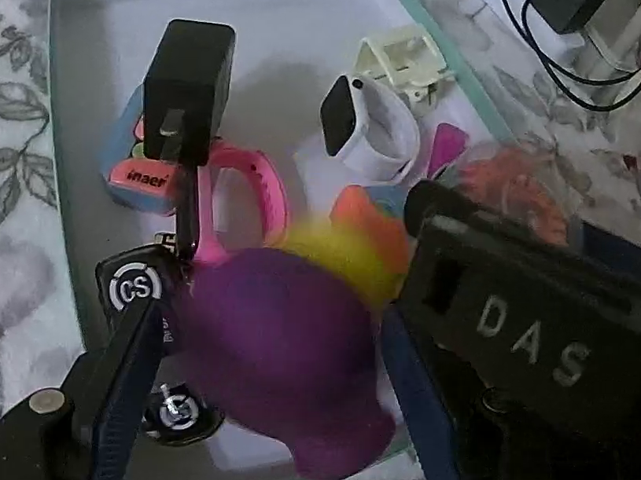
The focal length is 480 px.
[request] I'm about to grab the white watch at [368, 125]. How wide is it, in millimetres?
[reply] I'd say 56 millimetres.
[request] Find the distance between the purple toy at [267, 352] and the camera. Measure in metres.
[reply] Somewhere near 0.094 metres.
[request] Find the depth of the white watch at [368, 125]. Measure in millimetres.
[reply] 223 millimetres.
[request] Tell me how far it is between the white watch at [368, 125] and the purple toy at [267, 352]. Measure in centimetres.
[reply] Roughly 15.1 centimetres.
